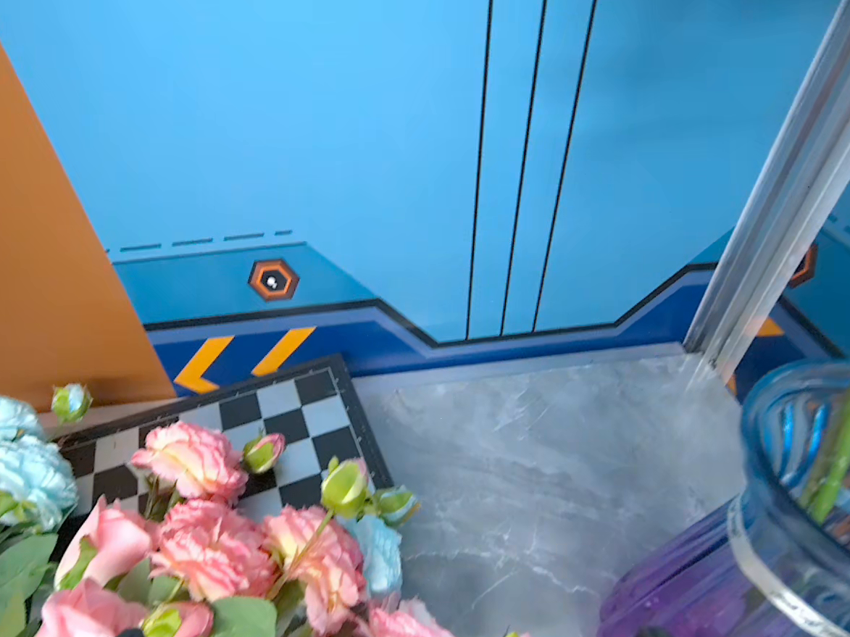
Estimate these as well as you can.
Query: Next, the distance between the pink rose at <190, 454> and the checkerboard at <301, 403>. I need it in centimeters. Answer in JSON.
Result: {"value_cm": 12.9}
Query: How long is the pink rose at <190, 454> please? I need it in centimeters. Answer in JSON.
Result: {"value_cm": 7.9}
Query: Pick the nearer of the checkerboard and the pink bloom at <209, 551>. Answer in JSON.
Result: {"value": "pink bloom"}
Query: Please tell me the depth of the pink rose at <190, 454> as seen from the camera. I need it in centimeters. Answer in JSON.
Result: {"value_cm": 33.5}
